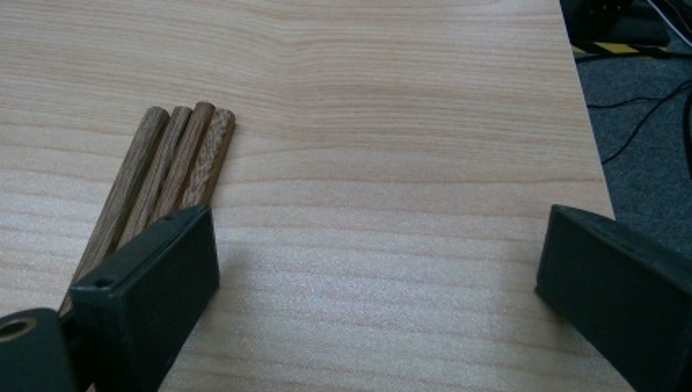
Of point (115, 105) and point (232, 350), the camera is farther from point (115, 105).
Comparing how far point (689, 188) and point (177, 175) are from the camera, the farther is point (689, 188).
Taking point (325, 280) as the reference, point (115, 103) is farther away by 30 millimetres.
